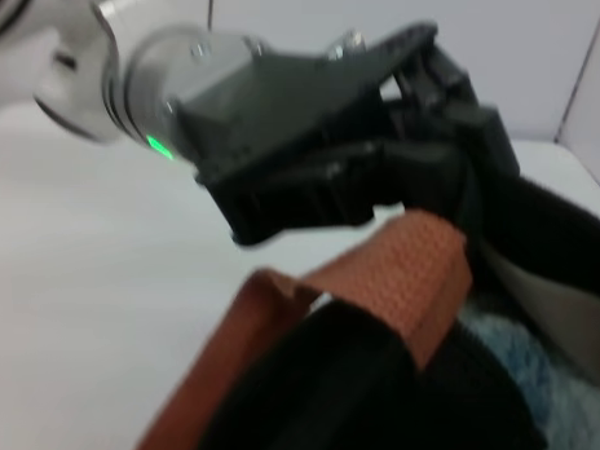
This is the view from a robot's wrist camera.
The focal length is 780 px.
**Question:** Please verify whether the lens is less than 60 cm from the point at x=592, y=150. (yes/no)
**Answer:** No.

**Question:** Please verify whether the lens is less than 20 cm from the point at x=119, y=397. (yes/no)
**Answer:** No.

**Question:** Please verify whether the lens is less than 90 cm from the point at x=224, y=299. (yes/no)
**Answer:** Yes.

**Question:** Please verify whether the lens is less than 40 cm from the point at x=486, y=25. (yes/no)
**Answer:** No.

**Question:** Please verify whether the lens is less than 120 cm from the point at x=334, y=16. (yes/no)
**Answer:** Yes.

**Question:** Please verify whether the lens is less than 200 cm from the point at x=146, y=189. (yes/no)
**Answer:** Yes.

